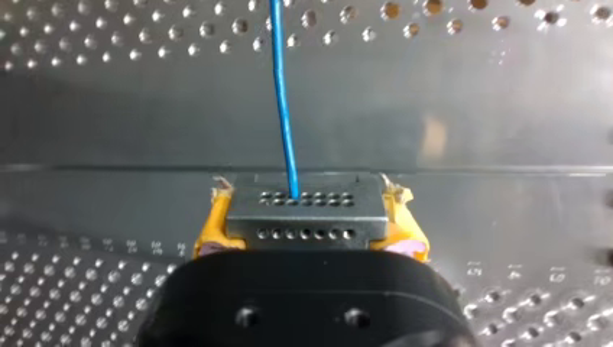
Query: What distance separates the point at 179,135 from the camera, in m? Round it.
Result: 0.29
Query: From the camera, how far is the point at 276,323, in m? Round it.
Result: 0.07
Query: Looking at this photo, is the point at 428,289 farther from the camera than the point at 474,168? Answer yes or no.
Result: No.
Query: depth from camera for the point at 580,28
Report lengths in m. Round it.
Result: 0.21
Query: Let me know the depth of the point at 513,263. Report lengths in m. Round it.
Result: 0.25
